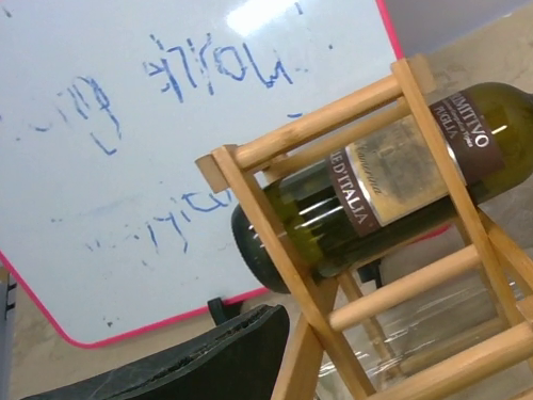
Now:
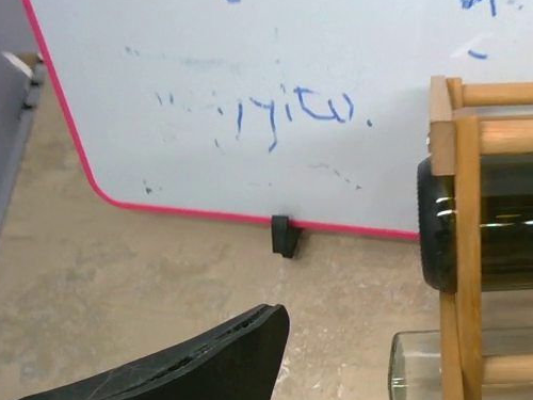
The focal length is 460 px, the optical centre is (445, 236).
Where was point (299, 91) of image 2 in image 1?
[185, 197]
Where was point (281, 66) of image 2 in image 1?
[165, 184]
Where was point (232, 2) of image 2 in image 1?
[111, 154]
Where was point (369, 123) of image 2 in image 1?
hidden
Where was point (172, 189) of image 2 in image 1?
[126, 315]
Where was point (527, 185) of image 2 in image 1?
[315, 181]
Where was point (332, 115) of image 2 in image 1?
[216, 204]
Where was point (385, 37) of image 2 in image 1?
[226, 132]
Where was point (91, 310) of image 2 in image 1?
out of view
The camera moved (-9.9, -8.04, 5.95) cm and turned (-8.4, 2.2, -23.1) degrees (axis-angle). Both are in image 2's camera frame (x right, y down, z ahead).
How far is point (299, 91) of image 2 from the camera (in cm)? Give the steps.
Match in image 1: (185, 197)
Lens distortion: small
Corrected for the turn = (185, 197) rotated by (8.4, -2.2, 23.1) degrees = (203, 18)
Disparity in x = 203 - 299 = -96 px
Pixels from centre = 203 - 445 = -242 px
Depth = (focal length * move right - pixels from centre * move ahead) / disparity = (460 * (-9.9) - (-242) * 5.95) / (-96) = (-4554 - (-1439.9)) / (-96) = -3114.1 / (-96) = 32.4 cm
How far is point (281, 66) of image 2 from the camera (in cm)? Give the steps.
Match in image 1: (165, 184)
Lens distortion: small
Corrected for the turn = (165, 184) rotated by (8.4, -2.2, 23.1) degrees = (187, -5)
Disparity in x = 187 - 281 = -94 px
Pixels from centre = 187 - 445 = -258 px
Depth = (focal length * move right - pixels from centre * move ahead) / disparity = (460 * (-9.9) - (-258) * 5.95) / (-94) = (-4554 - (-1535.1)) / (-94) = -3018.9 / (-94) = 32.1 cm
